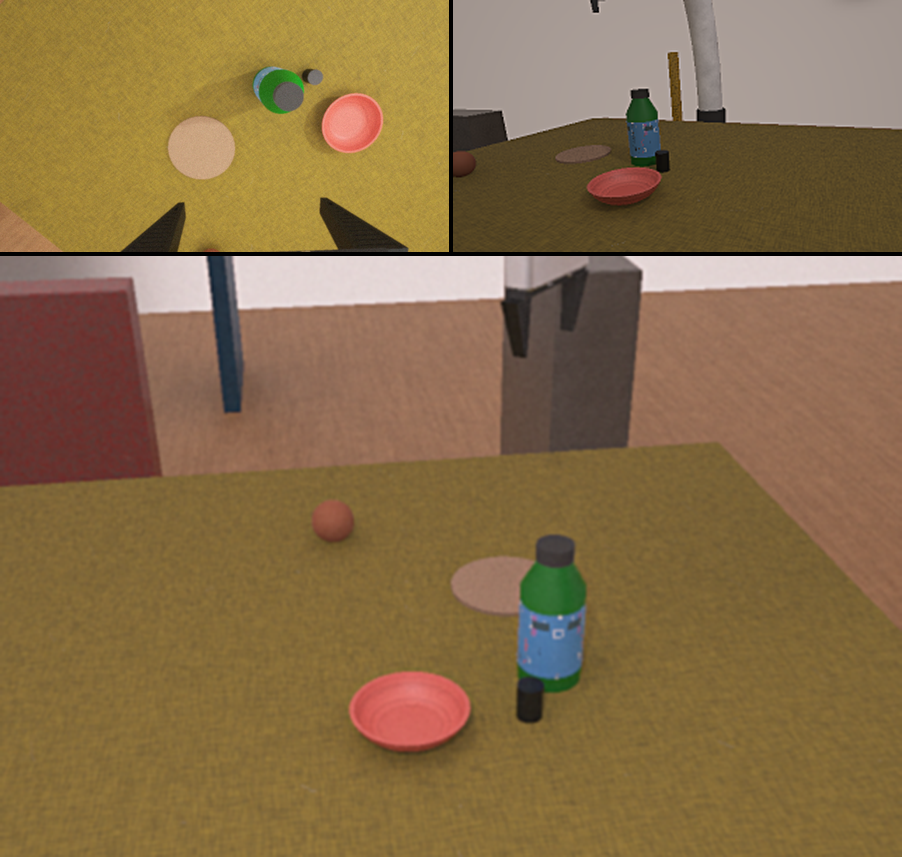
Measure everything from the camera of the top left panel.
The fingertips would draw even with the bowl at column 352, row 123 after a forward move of 258 mm.
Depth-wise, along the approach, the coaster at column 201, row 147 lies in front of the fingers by 252 mm.
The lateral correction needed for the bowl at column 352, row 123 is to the right.
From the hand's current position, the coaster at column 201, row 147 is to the left.
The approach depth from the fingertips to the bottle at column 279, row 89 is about 138 mm.
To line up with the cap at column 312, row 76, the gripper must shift right.
